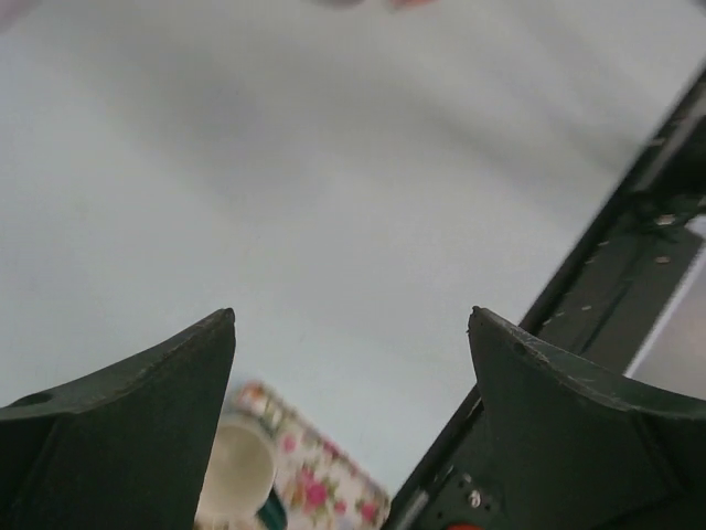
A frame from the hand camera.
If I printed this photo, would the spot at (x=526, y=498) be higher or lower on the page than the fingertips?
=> The spot at (x=526, y=498) is lower in the photo.
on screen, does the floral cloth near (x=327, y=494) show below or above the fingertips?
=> The floral cloth near (x=327, y=494) appears below the fingertips in the 2D image.
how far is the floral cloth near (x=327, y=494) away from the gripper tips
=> 39.5cm from the fingertips.
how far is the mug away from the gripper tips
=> 29.6cm from the fingertips.
